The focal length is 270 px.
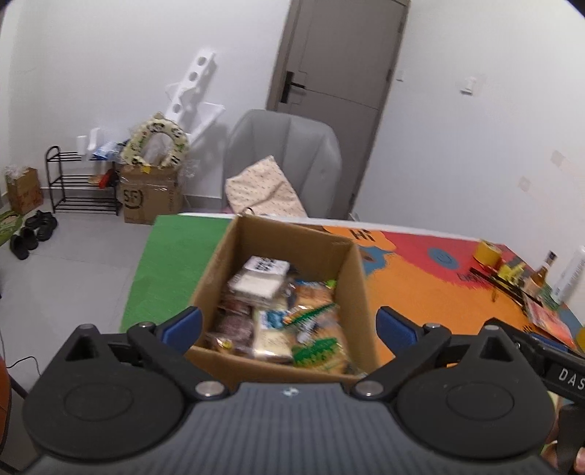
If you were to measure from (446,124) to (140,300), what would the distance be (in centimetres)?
159.6

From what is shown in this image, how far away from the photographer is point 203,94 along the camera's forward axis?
1.578 m

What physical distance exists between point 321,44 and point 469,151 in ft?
4.016

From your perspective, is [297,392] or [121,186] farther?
[121,186]

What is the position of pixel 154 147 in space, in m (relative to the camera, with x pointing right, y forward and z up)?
(-0.829, 1.448, 0.597)

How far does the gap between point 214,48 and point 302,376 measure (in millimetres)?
1924

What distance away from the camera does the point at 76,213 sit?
1.625 m

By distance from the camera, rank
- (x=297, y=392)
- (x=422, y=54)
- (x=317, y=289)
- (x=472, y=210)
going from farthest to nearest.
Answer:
(x=422, y=54)
(x=472, y=210)
(x=317, y=289)
(x=297, y=392)

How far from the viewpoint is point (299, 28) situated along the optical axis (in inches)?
56.16

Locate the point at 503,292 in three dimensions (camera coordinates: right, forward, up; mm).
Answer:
(536, 523, -120)

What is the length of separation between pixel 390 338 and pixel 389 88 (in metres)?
2.187

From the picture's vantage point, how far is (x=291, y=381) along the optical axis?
178mm

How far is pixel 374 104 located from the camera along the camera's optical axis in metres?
1.833

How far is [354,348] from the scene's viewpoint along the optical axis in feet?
0.809

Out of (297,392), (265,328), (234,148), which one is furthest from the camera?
(234,148)

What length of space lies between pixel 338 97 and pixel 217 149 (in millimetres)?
965

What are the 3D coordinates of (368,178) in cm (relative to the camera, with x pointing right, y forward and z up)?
(62.4, 206.2, 53.1)

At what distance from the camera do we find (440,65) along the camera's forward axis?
1.210 meters

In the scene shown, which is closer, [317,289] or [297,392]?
[297,392]

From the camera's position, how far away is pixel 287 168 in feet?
3.657

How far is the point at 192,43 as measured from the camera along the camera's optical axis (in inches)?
53.18

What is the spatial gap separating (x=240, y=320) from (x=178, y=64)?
1.839 metres

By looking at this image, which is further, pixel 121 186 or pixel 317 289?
pixel 121 186
